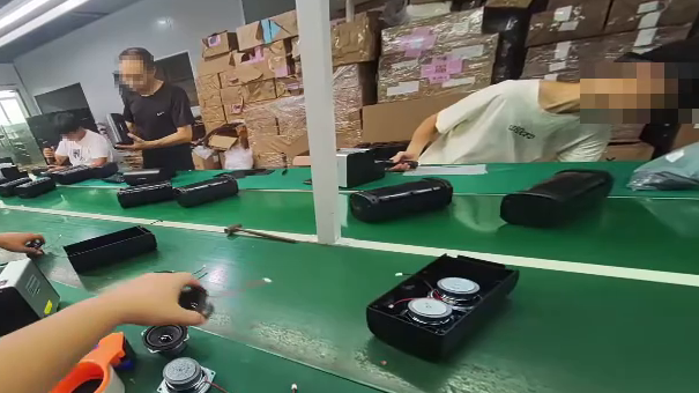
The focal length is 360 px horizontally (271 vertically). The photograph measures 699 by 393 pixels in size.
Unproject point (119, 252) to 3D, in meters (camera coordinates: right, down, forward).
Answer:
(-0.530, 0.172, 0.741)

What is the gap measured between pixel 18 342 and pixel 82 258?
58.8cm

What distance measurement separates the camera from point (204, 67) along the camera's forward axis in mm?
4108

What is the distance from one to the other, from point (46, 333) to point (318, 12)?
70.4 cm

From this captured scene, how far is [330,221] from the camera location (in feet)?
2.732

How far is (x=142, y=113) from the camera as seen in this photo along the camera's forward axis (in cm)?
177.1

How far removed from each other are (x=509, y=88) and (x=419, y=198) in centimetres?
66.5

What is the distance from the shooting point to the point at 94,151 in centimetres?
244.6

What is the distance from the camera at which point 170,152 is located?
5.972 feet

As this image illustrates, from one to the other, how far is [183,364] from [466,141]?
4.714 ft

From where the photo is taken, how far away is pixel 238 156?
4.347 metres

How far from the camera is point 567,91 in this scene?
1479 millimetres

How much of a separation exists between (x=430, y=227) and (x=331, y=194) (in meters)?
0.439

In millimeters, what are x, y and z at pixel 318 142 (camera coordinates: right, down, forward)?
(-61, -137, 750)

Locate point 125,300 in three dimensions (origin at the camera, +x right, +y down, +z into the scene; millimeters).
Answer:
(-219, 142, 311)

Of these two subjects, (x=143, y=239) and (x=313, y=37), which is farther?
(x=143, y=239)

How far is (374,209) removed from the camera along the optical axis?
975 millimetres

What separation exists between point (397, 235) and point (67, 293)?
0.876 meters

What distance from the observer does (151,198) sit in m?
1.226
